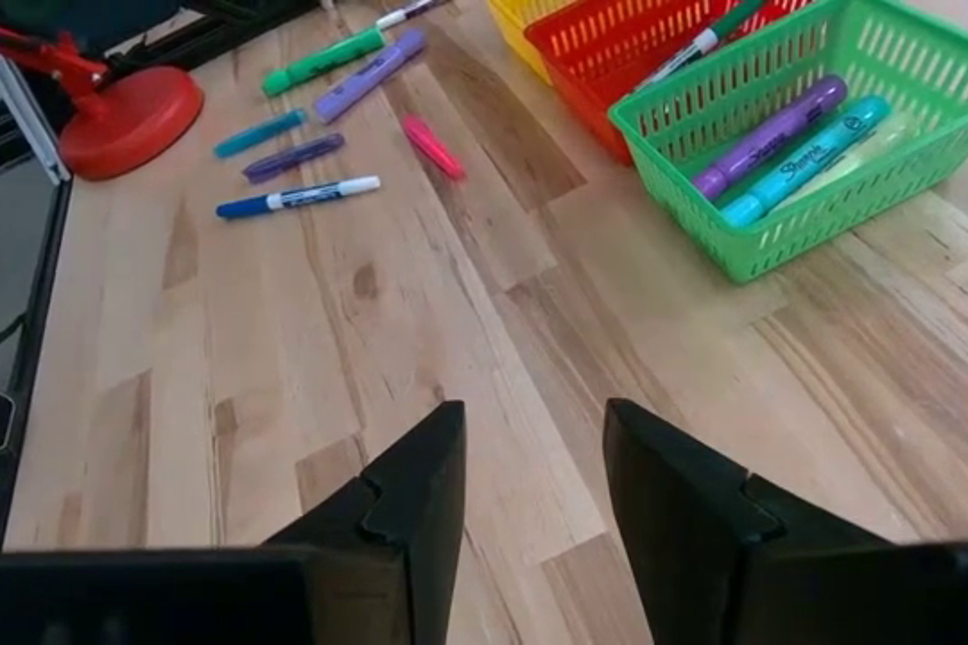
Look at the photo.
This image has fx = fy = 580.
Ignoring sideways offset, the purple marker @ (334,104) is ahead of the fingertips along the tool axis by 42.1 cm.
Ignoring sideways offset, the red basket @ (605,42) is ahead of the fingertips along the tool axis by 34.0 cm.
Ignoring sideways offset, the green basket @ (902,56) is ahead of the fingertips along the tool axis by 22.3 cm.
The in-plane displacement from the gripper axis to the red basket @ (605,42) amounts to 7.1 cm to the right and 9.6 cm up.
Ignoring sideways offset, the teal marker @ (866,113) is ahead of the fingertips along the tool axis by 22.4 cm.
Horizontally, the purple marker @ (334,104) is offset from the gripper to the left.
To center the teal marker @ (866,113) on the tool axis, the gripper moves 18.8 cm to the right and 5.2 cm up.
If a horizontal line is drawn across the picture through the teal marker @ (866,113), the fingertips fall below it.
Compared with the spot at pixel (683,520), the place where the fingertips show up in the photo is higher.
